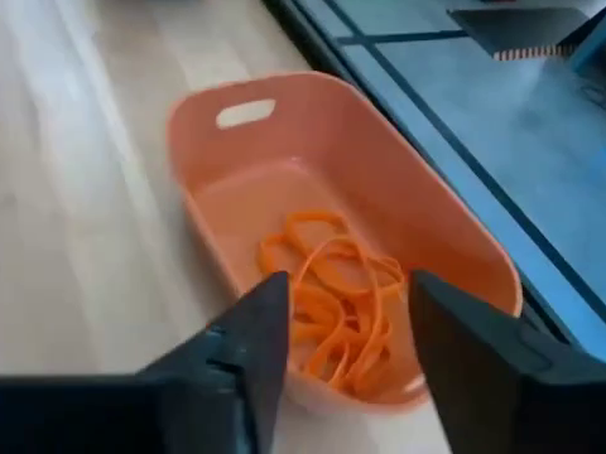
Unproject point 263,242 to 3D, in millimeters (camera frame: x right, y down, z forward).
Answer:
(-21, 8, 214)

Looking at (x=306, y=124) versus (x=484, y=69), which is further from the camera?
(x=484, y=69)

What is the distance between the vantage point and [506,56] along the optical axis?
2.26 meters

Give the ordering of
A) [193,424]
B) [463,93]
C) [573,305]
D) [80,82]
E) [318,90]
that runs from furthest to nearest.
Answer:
[463,93]
[573,305]
[80,82]
[318,90]
[193,424]

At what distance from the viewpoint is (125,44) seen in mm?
282

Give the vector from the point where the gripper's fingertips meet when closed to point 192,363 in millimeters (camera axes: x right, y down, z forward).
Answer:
(-28, 2, -48)

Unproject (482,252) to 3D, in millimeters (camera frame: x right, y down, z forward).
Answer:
(80, 12, 183)

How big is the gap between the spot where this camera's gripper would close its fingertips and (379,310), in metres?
0.10

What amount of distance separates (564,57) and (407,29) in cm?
111.4

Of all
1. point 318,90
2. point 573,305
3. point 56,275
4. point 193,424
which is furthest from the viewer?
point 573,305

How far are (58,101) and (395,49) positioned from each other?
203.3 centimetres

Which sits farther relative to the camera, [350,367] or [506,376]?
[350,367]

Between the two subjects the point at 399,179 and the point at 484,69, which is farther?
the point at 484,69

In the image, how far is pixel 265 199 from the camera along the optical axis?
0.23m

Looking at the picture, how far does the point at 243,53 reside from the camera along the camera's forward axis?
0.31m

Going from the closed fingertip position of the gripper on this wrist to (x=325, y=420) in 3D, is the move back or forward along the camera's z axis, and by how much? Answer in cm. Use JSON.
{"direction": "forward", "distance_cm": 8.0}

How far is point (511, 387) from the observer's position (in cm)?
6.0

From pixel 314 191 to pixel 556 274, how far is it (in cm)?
151.0

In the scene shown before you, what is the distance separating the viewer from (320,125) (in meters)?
0.23

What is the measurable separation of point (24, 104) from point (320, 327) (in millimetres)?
207

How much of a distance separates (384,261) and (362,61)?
1.85 meters

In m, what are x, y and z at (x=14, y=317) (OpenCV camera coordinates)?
(-0.121, 0.038, 0.173)

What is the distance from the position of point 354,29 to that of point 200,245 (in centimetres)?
207.3

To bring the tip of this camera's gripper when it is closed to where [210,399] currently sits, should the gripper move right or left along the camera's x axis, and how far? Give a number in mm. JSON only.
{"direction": "left", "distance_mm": 23}

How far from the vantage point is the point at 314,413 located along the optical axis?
0.617 ft

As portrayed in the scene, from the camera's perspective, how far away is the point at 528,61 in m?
2.31

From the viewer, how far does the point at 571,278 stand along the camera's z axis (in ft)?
4.75
